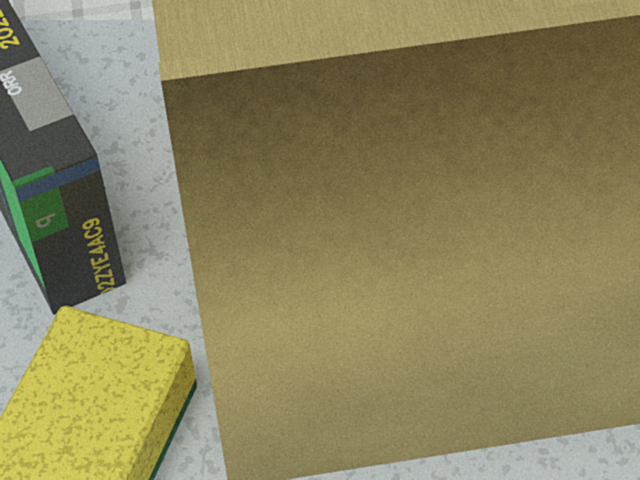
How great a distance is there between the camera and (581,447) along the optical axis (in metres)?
0.627

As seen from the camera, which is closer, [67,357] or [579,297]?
[579,297]

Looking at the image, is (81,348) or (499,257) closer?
(499,257)

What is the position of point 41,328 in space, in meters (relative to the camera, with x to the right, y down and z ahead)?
(-0.126, 0.040, 0.673)

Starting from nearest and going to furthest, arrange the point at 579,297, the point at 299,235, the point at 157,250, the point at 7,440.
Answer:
1. the point at 299,235
2. the point at 579,297
3. the point at 7,440
4. the point at 157,250

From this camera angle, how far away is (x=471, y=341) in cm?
56.1

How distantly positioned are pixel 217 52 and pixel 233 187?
5.2cm

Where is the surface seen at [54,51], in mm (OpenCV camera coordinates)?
(-139, -99, 781)

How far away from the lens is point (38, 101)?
63.2cm

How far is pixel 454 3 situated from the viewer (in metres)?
0.443

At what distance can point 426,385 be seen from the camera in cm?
58.1

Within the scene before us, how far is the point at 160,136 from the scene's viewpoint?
742mm

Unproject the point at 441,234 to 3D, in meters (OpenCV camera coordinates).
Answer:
(0.041, -0.002, 0.506)

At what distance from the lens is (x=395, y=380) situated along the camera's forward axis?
57.5cm

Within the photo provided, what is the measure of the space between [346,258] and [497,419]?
139 millimetres

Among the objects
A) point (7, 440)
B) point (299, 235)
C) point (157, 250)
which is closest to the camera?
point (299, 235)

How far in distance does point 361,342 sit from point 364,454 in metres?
0.084

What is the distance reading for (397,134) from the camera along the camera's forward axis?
46.2 centimetres

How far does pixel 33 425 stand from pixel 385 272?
0.174 metres

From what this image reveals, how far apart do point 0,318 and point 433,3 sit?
0.313 metres

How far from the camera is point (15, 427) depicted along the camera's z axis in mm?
601

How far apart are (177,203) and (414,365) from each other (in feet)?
0.629

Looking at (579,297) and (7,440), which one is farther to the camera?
(7,440)
